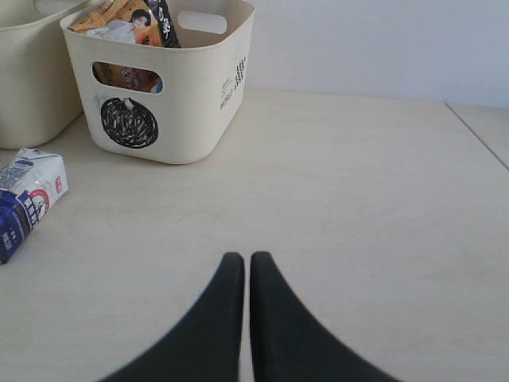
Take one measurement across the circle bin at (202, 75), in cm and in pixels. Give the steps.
Actual span ≈ 21.4 cm
Edge pixels: (77, 81), (244, 81)
Apparent span = 244 - 77 = 167 px
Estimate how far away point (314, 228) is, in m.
0.393
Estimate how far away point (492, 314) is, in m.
0.326
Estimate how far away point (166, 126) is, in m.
0.425
